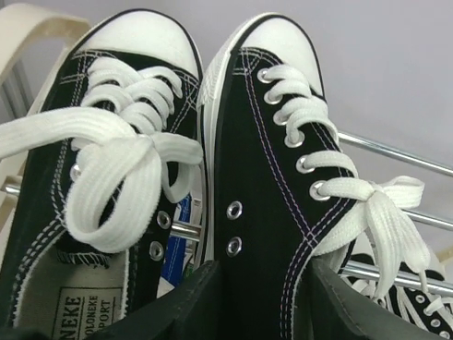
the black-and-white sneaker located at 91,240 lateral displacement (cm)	left 4.6
